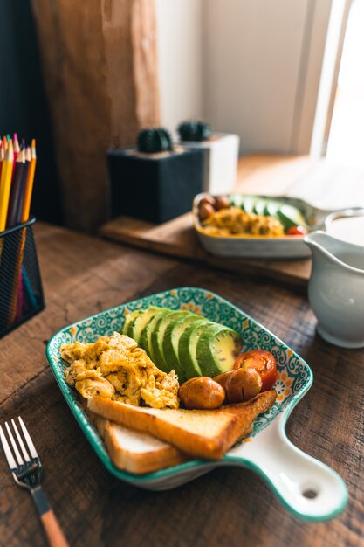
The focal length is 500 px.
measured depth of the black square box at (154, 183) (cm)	71
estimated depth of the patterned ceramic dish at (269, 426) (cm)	35
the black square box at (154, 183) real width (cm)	10
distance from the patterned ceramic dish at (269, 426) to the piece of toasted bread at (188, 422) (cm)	6
